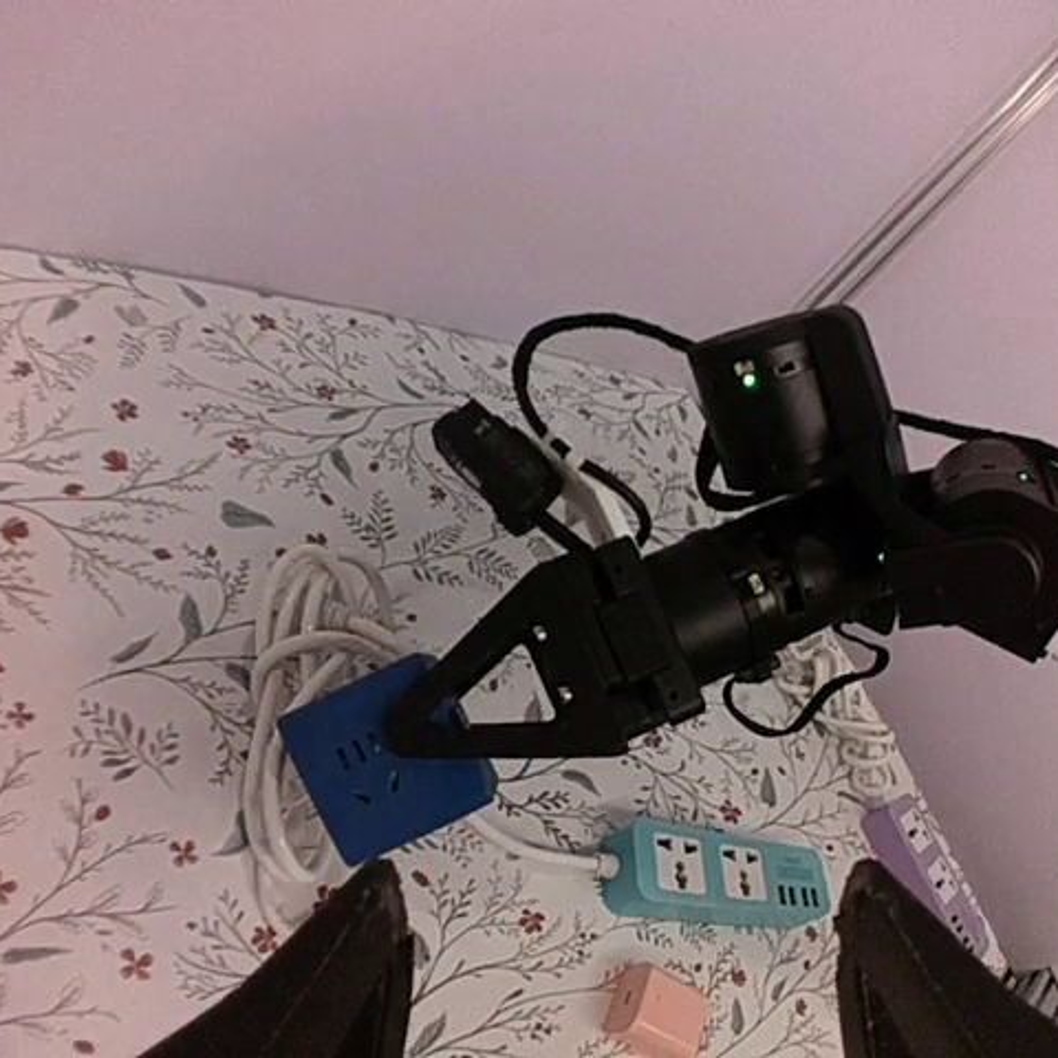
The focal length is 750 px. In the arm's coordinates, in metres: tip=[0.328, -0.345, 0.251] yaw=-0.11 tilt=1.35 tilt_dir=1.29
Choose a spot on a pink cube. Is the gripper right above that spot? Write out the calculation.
Pink cube: pixel (655, 1012)
Spot straight below the gripper: (236, 1029)
Error right in the image ≈ 0.188 m
Error up in the image ≈ 0.044 m
Image right, in the arm's axes = (cos(yaw), sin(yaw)) = (cos(-0.11), sin(-0.11)) = (0.994, -0.110)
Image up, in the arm's axes = (-sin(yaw), cos(yaw)) = (0.110, 0.994)
Move = error right × image right + error up × image up = 0.188 × (0.994, -0.110) + 0.044 × (0.110, 0.994) = (0.192, 0.023) m
New position = tip + move = (0.328, -0.345) + (0.192, 0.023) = (0.520, -0.322) m
Length of the move = √(0.192² + 0.023²) = 0.193 m
Lined up (within 0.02 m)? 0.193 ≥ 0.02, so no
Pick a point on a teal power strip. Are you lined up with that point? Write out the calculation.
Teal power strip: pixel (679, 871)
Spot straight below the gripper: (236, 1029)
Error right in the image ≈ 0.203 m
Error up in the image ≈ 0.125 m
Image right, in the arm's axes = (cos(yaw), sin(yaw)) = (cos(-0.11), sin(-0.11)) = (0.994, -0.110)
Image up, in the arm's axes = (-sin(yaw), cos(yaw)) = (0.110, 0.994)
Move = error right × image right + error up × image up = 0.203 × (0.994, -0.110) + 0.125 × (0.110, 0.994) = (0.216, 0.102) m
New position = tip + move = (0.328, -0.345) + (0.216, 0.102) = (0.544, -0.243) m
Length of the move = √(0.216² + 0.102²) = 0.239 m
Lined up (within 0.02 m)? 0.239 ≥ 0.02, so no
